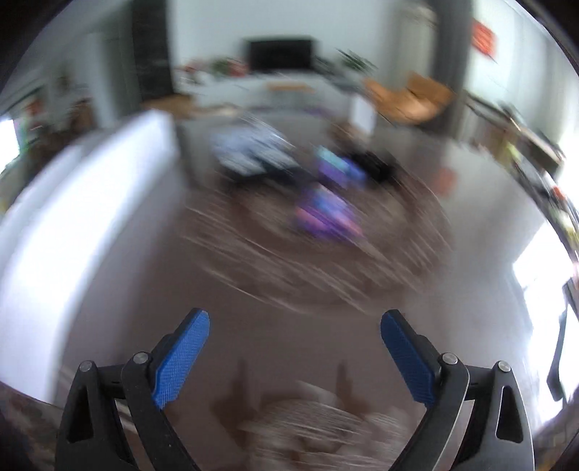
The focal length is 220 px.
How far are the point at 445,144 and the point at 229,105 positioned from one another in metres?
2.686

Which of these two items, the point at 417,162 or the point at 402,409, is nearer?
the point at 402,409

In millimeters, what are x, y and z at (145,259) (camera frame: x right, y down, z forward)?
(-150, 12, 192)

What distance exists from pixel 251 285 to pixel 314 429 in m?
0.128

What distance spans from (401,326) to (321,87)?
2859 mm

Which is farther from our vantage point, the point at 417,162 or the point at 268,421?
the point at 417,162

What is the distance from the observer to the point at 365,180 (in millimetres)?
304

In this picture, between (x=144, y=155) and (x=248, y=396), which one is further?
(x=144, y=155)

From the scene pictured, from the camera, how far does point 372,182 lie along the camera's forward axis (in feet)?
0.987

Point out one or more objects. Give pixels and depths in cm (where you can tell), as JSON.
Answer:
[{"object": "brown tabletop", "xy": [290, 326], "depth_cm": 16.7}, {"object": "round woven mat", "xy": [326, 246], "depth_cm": 22.1}, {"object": "white box wall", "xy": [72, 217]}]

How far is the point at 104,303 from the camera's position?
0.522 ft

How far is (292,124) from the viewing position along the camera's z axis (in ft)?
1.519

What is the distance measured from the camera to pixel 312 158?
346 millimetres

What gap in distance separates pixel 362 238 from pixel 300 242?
0.067 m

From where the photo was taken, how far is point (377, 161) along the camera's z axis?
302mm

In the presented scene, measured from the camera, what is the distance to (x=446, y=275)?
19.7cm

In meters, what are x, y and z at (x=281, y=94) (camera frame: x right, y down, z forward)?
(-0.136, -1.844, 2.232)

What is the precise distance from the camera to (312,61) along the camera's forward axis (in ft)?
6.617
